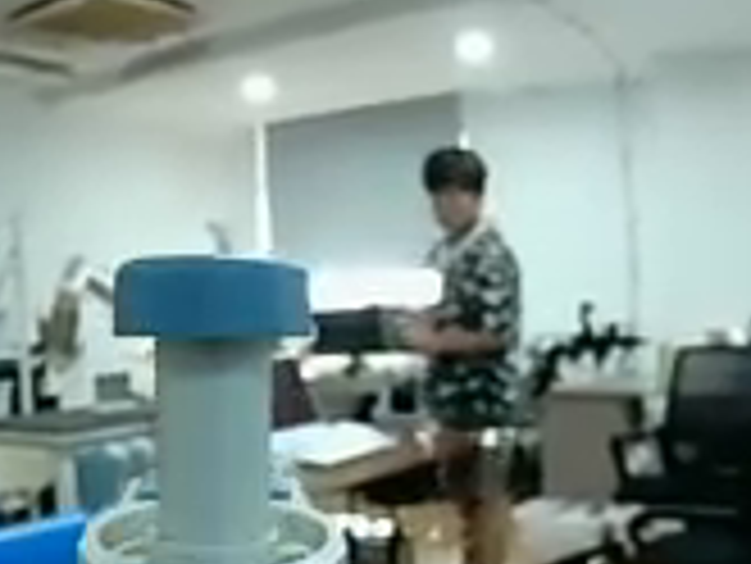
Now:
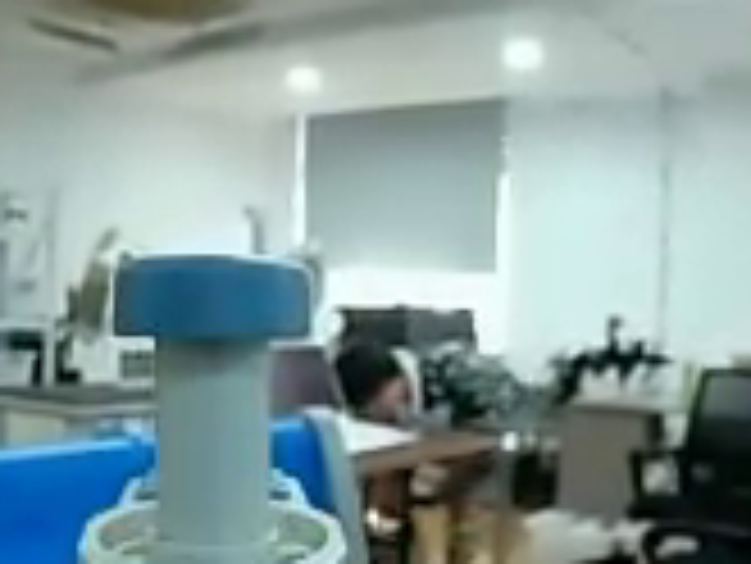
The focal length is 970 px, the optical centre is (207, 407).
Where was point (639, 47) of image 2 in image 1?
[590, 31]
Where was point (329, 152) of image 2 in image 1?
[289, 159]
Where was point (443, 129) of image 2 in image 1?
[401, 128]
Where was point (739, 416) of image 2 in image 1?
[717, 392]
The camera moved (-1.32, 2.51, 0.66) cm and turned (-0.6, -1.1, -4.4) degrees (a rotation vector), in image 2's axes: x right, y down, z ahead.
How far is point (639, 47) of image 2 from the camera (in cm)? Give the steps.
Match in image 1: (590, 31)
Lens distortion: too large to triangulate
Estimated depth ≈ 427.8 cm
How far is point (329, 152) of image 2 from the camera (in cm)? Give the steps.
Match in image 1: (289, 159)
Lens distortion: too large to triangulate
Estimated depth ≈ 639.9 cm
